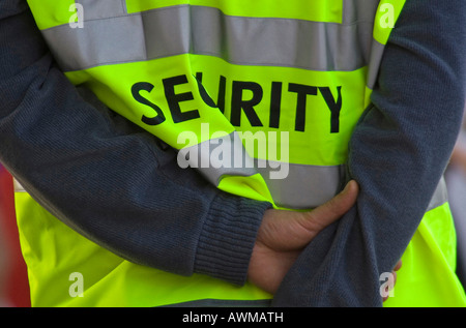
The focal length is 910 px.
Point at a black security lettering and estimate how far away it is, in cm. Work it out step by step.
Location: (178, 98)
Edges: (170, 78), (185, 120)
Size in the image = √((185 − 170)² + (120 − 78)²) = 45 px
True size ≈ 4.9 cm
Depth = focal length × true size / size in the image = 910 × 4.9 / 45 = 99.1 cm
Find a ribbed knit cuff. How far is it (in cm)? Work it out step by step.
Location: (229, 238)
Edges: (215, 276), (242, 198)
Size in the image = √((242 − 215)² + (276 − 198)²) = 83 px
True size ≈ 8.6 cm
Depth = focal length × true size / size in the image = 910 × 8.6 / 83 = 94.3 cm
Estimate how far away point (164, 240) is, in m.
0.933
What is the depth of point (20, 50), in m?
0.970
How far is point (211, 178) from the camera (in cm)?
96.1
